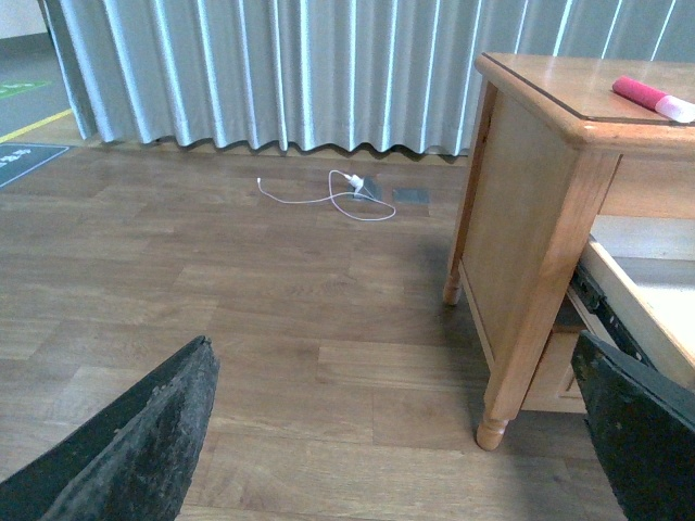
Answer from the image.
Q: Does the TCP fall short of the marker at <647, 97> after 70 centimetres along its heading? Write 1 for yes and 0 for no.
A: 0
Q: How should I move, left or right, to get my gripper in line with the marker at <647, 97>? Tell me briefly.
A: My answer: right.
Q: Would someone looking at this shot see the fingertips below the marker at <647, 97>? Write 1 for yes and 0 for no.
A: 1.
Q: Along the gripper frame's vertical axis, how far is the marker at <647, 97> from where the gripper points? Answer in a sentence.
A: Jog 0.3 centimetres up.
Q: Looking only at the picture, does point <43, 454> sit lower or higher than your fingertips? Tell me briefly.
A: In the picture, point <43, 454> appears lower than the fingertips.
